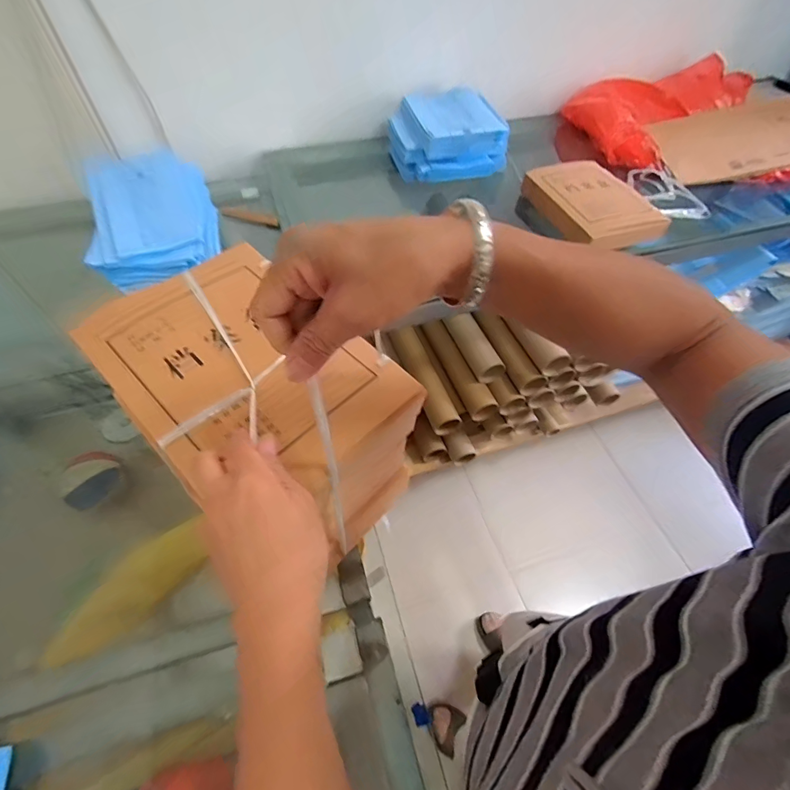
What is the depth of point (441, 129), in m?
1.150
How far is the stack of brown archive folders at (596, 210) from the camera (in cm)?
103.0
